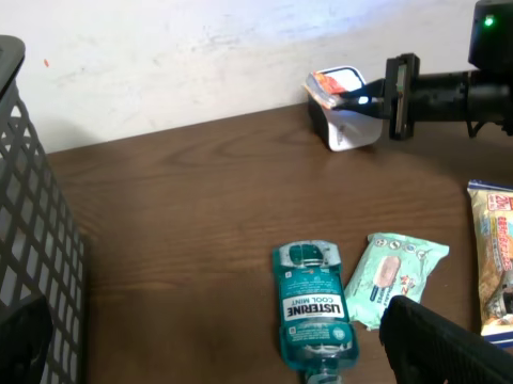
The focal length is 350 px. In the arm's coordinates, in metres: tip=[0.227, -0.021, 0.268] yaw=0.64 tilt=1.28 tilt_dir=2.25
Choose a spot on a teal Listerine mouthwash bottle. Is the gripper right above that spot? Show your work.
Teal Listerine mouthwash bottle: pixel (319, 345)
Going straight down, the gripper lands: below the image
Offset right in the image ≈ 0.068 m
Offset up in the image ≈ 0.089 m
Image right, in the arm's axes = (cos(yaw), sin(yaw)) = (cos(0.64), sin(0.64)) = (0.802, 0.597)
Image up, in the arm's axes = (-sin(yaw), cos(yaw)) = (-0.597, 0.802)
Move = offset right * image right + offset up * image up = 0.068 * (0.802, 0.597) + 0.089 * (-0.597, 0.802) = (0.001, 0.112) m
Target = tip + move = (0.227, -0.021) + (0.001, 0.112) = (0.228, 0.091) m
Distance to move = sqrt(0.001^2 + 0.112^2) = 0.112 m
Lined up (within 0.02 m)? 0.112 >= 0.02, so no
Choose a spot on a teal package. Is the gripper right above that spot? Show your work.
Teal package: pixel (399, 260)
Going straight down, the gripper lands: below the image
Offset right in the image ≈ 0.171 m
Offset up in the image ≈ 0.176 m
Image right, in the arm's axes = (cos(yaw), sin(yaw)) = (cos(0.64), sin(0.64)) = (0.802, 0.597)
Image up, in the arm's axes = (-sin(yaw), cos(yaw)) = (-0.597, 0.802)
Move = offset right * image right + offset up * image up = 0.171 * (0.802, 0.597) + 0.176 * (-0.597, 0.802) = (0.032, 0.243) m
Target = tip + move = (0.227, -0.021) + (0.032, 0.243) = (0.259, 0.222) m
Distance to move = sqrt(0.032^2 + 0.243^2) = 0.245 m
Lined up (within 0.02 m)? 0.245 >= 0.02, so no
